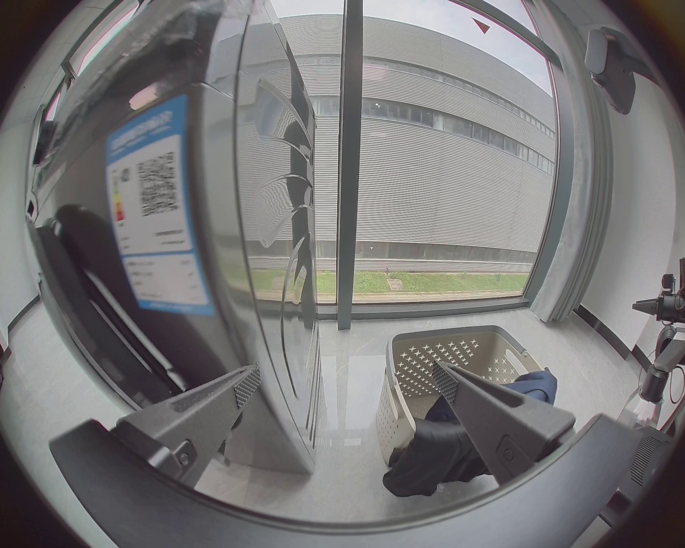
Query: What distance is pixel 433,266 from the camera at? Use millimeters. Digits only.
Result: 979
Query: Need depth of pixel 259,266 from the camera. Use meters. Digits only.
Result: 0.133
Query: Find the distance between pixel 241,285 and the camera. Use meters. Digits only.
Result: 0.105
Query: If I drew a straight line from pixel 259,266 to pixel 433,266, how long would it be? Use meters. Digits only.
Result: 1.024
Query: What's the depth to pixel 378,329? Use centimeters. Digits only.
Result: 93.8
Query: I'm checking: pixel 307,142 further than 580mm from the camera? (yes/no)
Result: No
